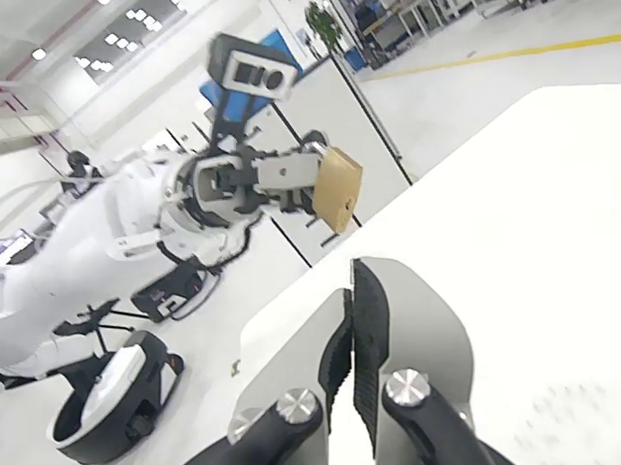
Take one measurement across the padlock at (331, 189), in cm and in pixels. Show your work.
Actual size ≈ 3.0 cm
Edges: (315, 185), (359, 196)
Apparent size = sqrt((359 - 315)^2 + (196 - 185)^2) = 45 px
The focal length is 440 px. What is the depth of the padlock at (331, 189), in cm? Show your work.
Depth = focal length * actual size / apparent size = 440 * 3.0 / 45 = 29.3 cm
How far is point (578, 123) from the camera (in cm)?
49.4
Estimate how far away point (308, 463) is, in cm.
8.6
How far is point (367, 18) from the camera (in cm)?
559.9
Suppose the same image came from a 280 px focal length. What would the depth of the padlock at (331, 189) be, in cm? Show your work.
Depth = focal length * actual size / apparent size = 280 * 3.0 / 45 = 18.7 cm
